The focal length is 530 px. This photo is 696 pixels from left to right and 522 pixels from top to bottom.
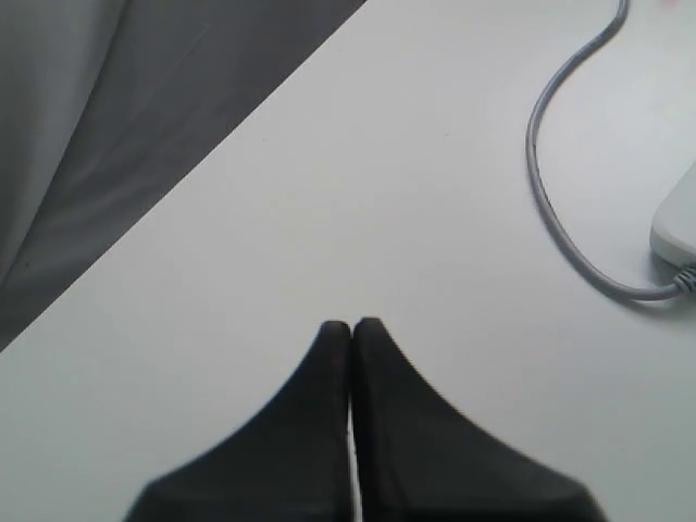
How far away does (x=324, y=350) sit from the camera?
0.106 m

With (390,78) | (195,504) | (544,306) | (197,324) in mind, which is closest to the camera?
(195,504)

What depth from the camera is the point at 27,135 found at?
89.7cm

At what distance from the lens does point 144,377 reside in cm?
46.7

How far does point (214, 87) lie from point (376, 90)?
0.666m

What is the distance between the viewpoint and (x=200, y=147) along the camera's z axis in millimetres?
1140

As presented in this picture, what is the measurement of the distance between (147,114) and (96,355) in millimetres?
646

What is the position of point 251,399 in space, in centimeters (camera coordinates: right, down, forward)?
(-7.2, 12.4, 40.9)

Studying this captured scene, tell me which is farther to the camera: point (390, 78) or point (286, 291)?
point (390, 78)

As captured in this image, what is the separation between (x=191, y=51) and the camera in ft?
3.448

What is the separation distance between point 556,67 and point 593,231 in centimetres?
16.7

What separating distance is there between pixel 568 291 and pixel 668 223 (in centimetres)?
7.1

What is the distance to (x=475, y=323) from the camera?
0.364 m

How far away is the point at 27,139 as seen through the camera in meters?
0.900

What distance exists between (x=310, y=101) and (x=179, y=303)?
251 mm

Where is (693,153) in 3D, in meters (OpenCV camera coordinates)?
(0.235, -0.056, 0.366)

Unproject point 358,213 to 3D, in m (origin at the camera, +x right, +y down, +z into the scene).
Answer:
(0.011, -0.020, 0.462)

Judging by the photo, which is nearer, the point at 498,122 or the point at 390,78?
the point at 498,122

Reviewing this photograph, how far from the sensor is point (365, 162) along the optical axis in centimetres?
49.2

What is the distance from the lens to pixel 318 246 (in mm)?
462

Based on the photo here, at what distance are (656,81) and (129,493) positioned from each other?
50.6cm

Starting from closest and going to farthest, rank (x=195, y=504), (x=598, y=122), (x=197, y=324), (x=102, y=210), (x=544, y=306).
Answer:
(x=195, y=504) < (x=544, y=306) < (x=598, y=122) < (x=197, y=324) < (x=102, y=210)

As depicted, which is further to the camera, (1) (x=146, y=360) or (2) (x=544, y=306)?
(1) (x=146, y=360)
